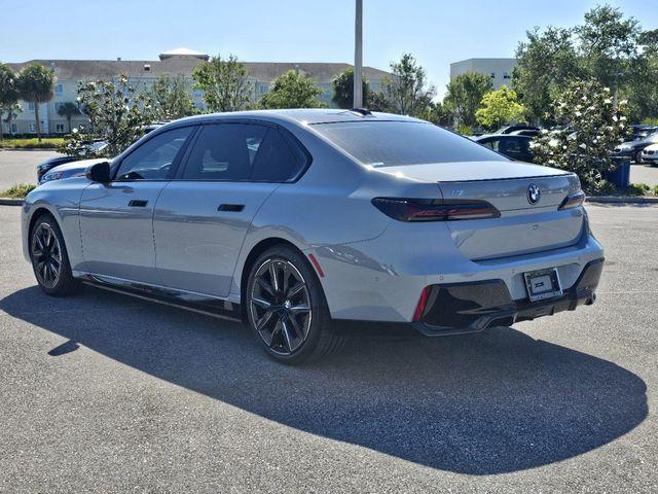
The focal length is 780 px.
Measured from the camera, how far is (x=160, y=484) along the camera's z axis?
3.32 m

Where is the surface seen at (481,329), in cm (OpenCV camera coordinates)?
(85, 46, 432)

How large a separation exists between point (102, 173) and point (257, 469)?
366 centimetres

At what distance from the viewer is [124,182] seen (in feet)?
20.6

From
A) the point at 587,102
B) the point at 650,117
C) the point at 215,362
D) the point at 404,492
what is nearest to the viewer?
the point at 404,492

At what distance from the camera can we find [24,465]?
3.52m

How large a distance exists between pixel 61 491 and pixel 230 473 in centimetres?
71

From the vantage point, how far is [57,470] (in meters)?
3.46

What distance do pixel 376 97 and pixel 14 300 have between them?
6671 centimetres

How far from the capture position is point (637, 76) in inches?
2427

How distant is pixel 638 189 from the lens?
19.0 m

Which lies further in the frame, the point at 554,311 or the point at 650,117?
the point at 650,117

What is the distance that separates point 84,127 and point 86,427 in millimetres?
16057

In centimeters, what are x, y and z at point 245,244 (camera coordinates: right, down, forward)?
(-55, -2, 509)

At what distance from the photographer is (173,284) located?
18.8 ft

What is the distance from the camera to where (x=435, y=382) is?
4.64 meters

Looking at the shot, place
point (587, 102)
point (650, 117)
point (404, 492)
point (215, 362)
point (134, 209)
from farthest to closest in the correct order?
point (650, 117) → point (587, 102) → point (134, 209) → point (215, 362) → point (404, 492)

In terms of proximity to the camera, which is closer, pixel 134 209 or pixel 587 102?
pixel 134 209

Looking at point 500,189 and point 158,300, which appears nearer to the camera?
point 500,189

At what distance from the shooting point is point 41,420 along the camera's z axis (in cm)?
407

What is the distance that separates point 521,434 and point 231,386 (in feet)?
5.61

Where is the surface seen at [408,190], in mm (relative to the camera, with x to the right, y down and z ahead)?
(438, -308, 4297)

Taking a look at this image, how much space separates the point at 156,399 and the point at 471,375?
1.88 metres
